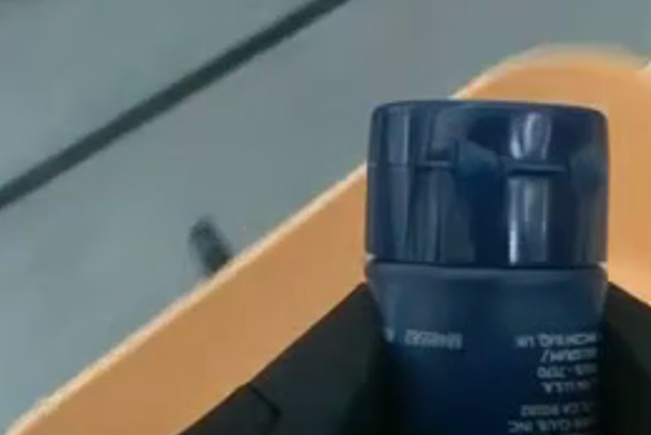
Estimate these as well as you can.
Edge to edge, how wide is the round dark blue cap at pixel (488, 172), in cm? about 1.7 cm
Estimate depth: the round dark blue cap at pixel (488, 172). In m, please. about 0.085 m
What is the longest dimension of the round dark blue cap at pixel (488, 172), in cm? about 2.7 cm
